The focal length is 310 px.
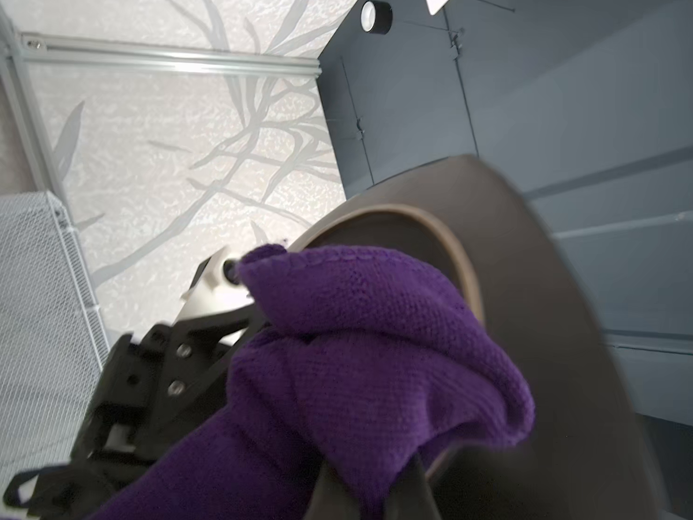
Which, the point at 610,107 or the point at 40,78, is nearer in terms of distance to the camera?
the point at 40,78

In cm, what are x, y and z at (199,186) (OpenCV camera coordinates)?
(-30.4, -14.5, 68.1)

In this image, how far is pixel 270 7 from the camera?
0.602 m

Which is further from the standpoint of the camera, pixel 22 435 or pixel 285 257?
pixel 22 435

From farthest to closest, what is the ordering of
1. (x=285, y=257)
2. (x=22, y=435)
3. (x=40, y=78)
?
(x=40, y=78) → (x=22, y=435) → (x=285, y=257)

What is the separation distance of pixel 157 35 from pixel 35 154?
28.2 centimetres

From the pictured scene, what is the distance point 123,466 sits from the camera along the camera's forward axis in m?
0.161

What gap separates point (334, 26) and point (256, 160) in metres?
0.330

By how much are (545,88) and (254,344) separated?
2.664 meters

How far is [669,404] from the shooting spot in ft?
5.004

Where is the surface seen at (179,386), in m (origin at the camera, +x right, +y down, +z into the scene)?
(-0.089, 0.063, 0.178)

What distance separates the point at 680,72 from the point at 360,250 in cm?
238.1

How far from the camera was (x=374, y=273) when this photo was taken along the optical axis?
3.26 inches

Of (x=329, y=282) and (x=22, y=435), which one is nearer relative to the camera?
(x=329, y=282)

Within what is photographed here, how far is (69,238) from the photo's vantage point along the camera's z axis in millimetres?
548

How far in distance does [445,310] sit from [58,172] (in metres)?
0.721

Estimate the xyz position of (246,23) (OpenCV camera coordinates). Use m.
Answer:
(-0.196, -0.439, 0.630)

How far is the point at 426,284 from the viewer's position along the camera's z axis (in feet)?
0.281

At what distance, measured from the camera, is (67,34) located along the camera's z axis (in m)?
0.558

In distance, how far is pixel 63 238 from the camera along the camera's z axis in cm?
54.5

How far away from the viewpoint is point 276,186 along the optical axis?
2.497ft

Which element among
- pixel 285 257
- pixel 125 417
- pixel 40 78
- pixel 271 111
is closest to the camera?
pixel 285 257

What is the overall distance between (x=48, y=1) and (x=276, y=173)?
41.8cm
